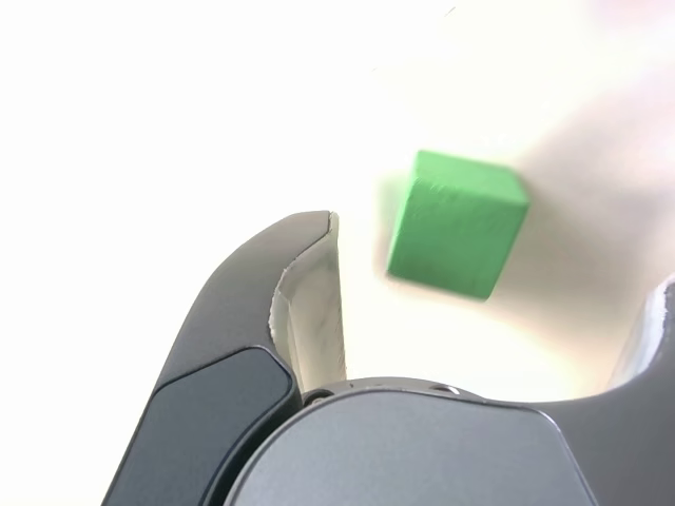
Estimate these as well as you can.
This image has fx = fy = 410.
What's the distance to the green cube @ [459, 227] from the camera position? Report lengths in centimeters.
About 14.3cm.
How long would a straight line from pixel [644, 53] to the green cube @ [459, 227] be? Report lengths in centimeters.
About 8.6cm.
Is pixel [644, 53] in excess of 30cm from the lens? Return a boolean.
False
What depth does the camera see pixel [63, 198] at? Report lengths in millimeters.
About 223mm.
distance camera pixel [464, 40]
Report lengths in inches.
About 5.9in.
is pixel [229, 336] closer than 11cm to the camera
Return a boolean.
True
